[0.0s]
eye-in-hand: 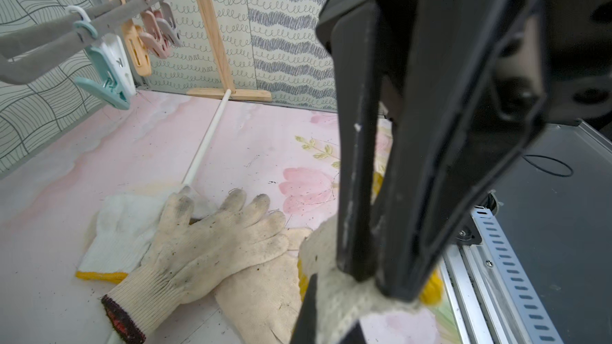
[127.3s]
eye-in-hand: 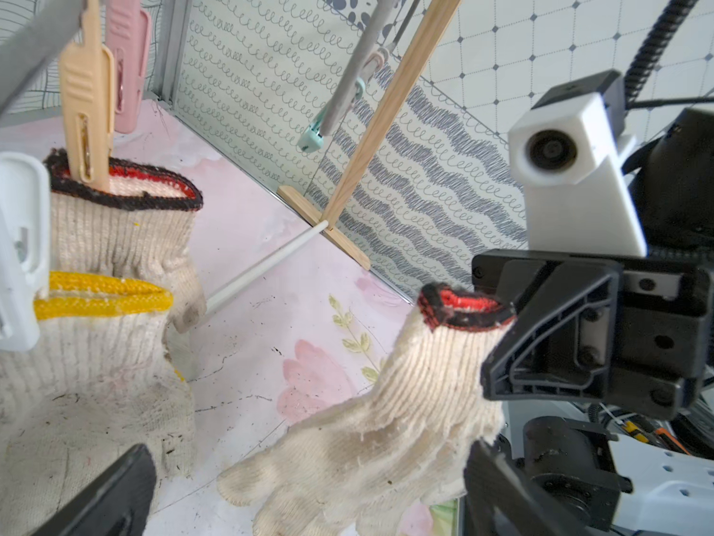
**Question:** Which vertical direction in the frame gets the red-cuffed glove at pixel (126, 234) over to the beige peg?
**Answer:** up

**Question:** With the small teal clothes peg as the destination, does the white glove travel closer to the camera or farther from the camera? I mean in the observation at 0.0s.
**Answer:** closer

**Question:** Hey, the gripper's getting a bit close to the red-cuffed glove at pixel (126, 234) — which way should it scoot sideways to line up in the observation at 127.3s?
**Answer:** left

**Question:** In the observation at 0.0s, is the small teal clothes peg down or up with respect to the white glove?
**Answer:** up

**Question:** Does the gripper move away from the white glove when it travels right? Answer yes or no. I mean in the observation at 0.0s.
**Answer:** yes

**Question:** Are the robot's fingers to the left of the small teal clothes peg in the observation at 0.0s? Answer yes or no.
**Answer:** no

